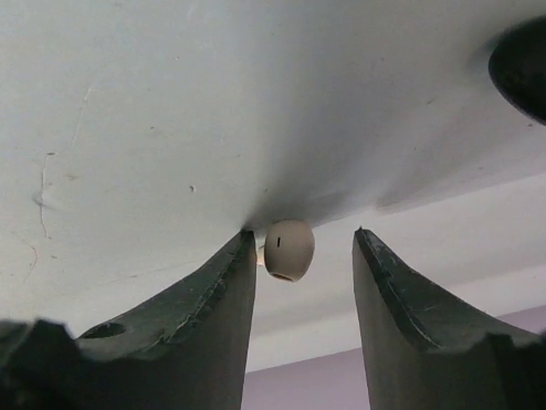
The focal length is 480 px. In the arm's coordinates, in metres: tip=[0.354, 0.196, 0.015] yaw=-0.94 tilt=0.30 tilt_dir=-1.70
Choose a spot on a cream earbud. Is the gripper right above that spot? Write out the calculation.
Cream earbud: pixel (289, 240)
Where the gripper would land: (303, 233)
Error right in the picture: about -0.005 m
Error up in the picture: about 0.009 m
Picture right, in the arm's axes = (cos(yaw), sin(yaw)) = (cos(-0.94), sin(-0.94)) = (0.590, -0.808)
Picture up, in the arm's axes = (-sin(yaw), cos(yaw)) = (0.808, 0.590)
Move = error right * picture right + error up * picture up = -0.005 * (0.590, -0.808) + 0.009 * (0.808, 0.590) = (0.004, 0.009) m
Target = tip + move = (0.354, 0.196) + (0.004, 0.009) = (0.358, 0.205) m
Length of the move = sqrt(0.004^2 + 0.009^2) = 0.010 m
Lined up (within 0.02 m)? 0.010 < 0.02, so yes
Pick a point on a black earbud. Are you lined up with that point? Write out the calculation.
Black earbud: pixel (539, 50)
Where the gripper would land: (303, 233)
Error right in the picture: about 0.040 m
Error up in the picture: about 0.080 m
Picture right, in the arm's axes = (cos(yaw), sin(yaw)) = (cos(-0.94), sin(-0.94)) = (0.590, -0.808)
Picture up, in the arm's axes = (-sin(yaw), cos(yaw)) = (0.808, 0.590)
Move = error right * picture right + error up * picture up = 0.040 * (0.590, -0.808) + 0.080 * (0.808, 0.590) = (0.088, 0.015) m
Target = tip + move = (0.354, 0.196) + (0.088, 0.015) = (0.442, 0.211) m
Length of the move = sqrt(0.088^2 + 0.015^2) = 0.089 m
Lined up (within 0.02 m)? 0.089 >= 0.02, so no
